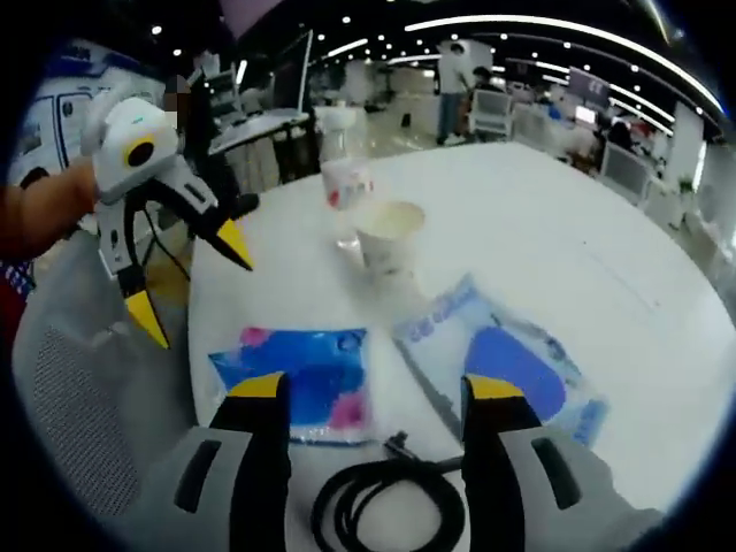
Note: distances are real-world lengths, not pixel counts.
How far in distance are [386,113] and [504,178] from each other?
4812 millimetres

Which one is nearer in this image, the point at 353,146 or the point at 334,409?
the point at 334,409

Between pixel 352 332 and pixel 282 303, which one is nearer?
pixel 352 332

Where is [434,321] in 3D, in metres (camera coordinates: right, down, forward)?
(0.056, 0.045, 0.216)

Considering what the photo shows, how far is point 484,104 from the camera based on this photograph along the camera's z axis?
201.5cm

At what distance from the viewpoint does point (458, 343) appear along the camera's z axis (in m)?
0.201

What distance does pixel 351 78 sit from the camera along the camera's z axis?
3795 mm

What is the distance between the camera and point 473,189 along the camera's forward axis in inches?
17.59

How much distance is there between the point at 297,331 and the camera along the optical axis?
8.65 inches

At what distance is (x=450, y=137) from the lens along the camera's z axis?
9.800 ft

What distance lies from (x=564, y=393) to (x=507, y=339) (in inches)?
3.13

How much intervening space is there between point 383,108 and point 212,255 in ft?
17.060

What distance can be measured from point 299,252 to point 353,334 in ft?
0.530

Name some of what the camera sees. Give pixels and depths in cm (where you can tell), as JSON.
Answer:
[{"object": "plastic bottle", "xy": [343, 178], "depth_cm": 25.3}, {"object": "blue-and-pink packet", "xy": [299, 380], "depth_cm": 17.1}, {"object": "paper cup", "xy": [391, 230], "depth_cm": 21.4}, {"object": "grey mesh chair", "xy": [69, 437]}, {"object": "coiled black cable", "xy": [385, 495]}, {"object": "white table", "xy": [598, 253]}]

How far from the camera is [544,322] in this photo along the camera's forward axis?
213 millimetres

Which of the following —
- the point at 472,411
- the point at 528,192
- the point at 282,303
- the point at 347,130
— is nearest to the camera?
the point at 472,411

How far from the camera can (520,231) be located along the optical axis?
33.5 cm

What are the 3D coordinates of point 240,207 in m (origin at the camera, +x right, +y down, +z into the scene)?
(-0.259, -0.127, 0.419)
